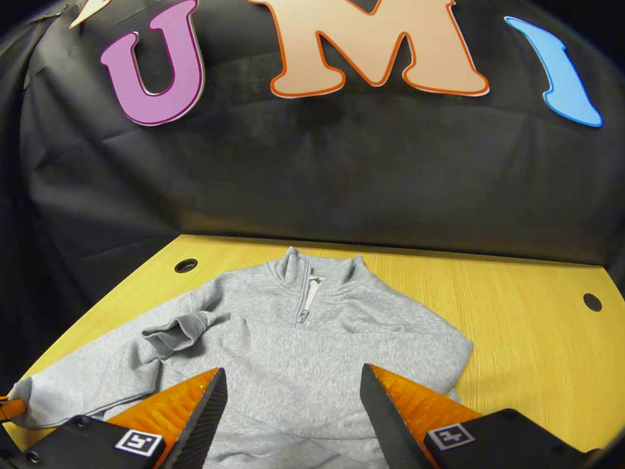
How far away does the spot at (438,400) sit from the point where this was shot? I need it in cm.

8.9 centimetres

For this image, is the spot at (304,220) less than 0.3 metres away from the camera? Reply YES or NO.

NO

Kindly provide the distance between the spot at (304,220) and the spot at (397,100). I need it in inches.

12.5 inches

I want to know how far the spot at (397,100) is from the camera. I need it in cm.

38.3 centimetres

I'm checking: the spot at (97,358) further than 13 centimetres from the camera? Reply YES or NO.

YES

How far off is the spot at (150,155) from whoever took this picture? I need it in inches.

19.9 inches

